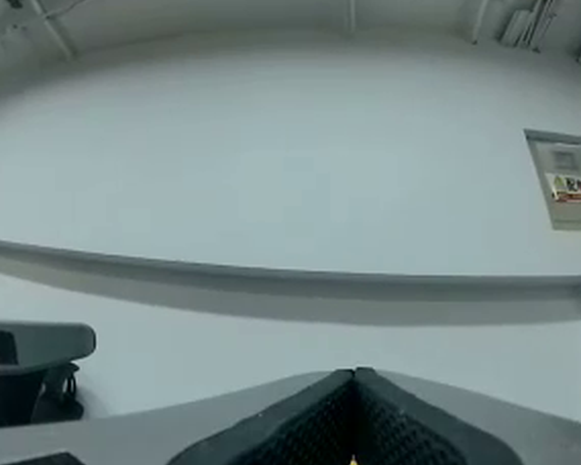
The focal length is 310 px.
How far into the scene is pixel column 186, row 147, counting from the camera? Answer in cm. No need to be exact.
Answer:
approximately 145 cm
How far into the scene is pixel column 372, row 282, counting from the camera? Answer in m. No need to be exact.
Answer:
approximately 1.15 m
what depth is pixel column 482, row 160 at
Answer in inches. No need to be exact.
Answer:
approximately 46 in
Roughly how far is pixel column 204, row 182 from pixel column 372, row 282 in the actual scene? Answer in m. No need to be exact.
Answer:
approximately 0.82 m
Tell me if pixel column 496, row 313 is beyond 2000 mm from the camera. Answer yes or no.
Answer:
no
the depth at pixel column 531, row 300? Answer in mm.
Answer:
approximately 1024 mm
